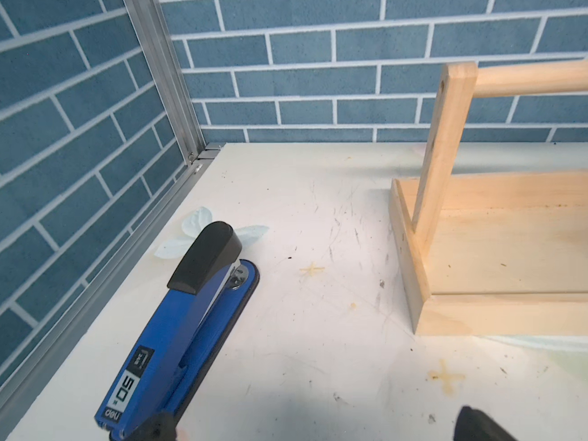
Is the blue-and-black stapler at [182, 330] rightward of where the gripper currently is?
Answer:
No
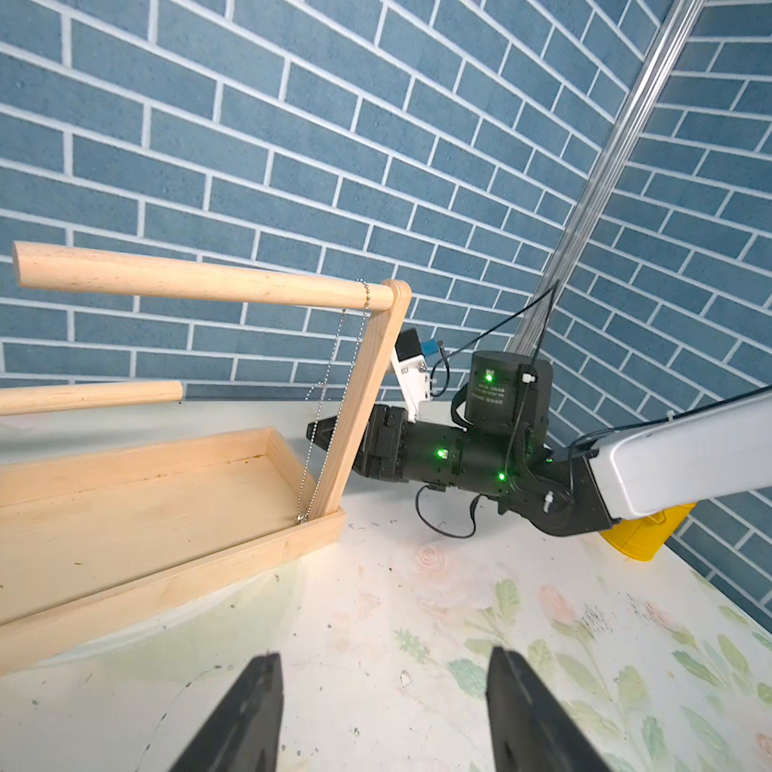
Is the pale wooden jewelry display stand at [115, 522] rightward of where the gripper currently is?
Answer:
No
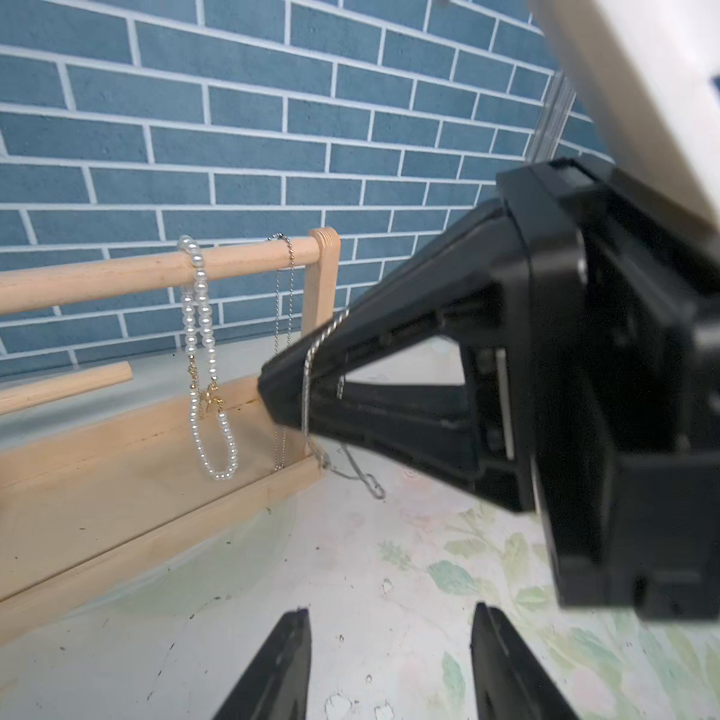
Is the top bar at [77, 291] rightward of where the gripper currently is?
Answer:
No
